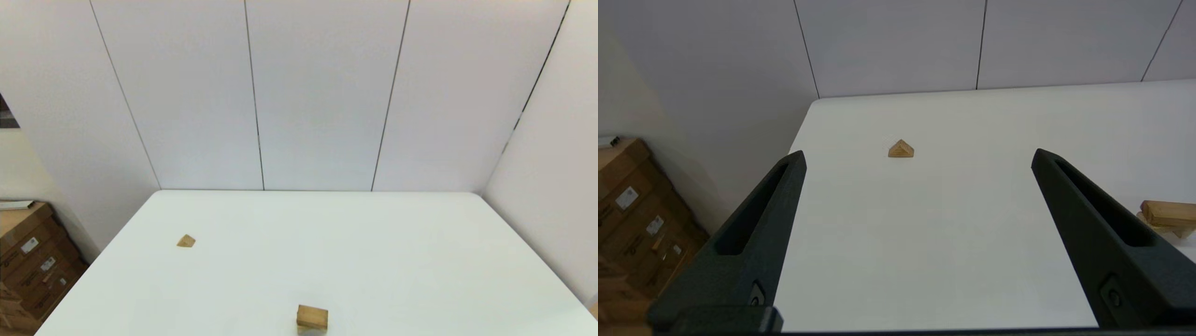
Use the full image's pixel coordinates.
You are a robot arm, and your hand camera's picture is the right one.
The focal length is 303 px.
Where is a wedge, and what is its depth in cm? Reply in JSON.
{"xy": [901, 149], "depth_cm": 56.3}
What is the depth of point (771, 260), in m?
0.08
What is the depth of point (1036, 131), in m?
0.61
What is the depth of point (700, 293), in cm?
6.3
